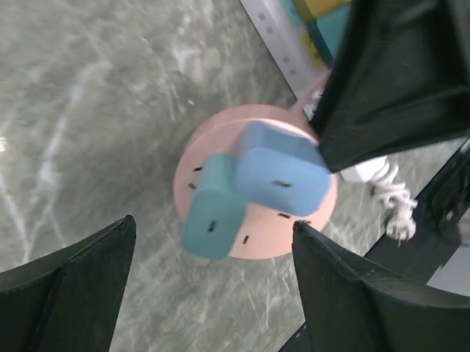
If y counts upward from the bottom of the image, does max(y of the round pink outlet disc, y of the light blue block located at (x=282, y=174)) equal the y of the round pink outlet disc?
no
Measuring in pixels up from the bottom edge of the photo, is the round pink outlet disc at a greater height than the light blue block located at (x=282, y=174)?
no
